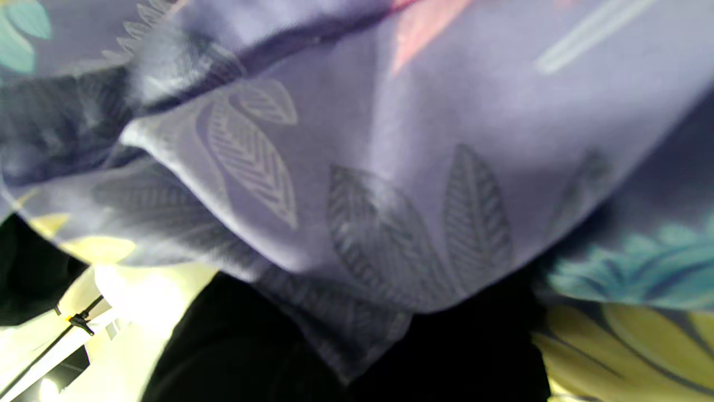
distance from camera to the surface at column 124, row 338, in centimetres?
The surface at column 124, row 338 sits about 67.8 cm away.

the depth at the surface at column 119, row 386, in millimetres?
Roughly 627 mm.

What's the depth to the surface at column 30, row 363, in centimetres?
Around 102.1 cm.

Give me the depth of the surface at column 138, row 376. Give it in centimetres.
The camera is 63.3 cm from the surface at column 138, row 376.

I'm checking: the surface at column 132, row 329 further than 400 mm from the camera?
yes

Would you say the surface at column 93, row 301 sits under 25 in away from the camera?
no

